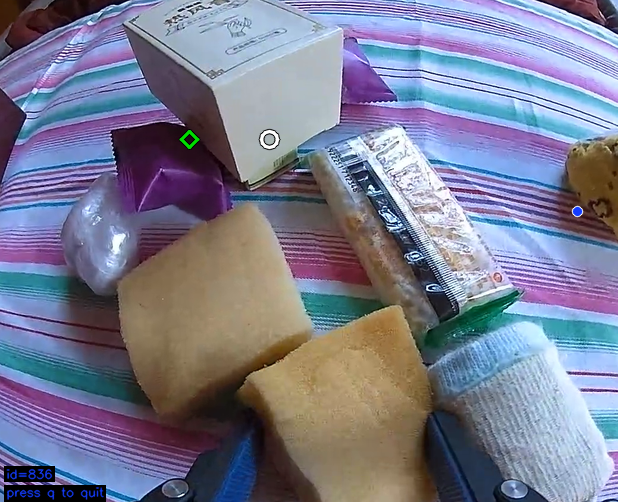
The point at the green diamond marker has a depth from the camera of 0.155 metres.
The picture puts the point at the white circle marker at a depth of 0.134 metres.
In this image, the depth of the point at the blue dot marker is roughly 0.161 metres.
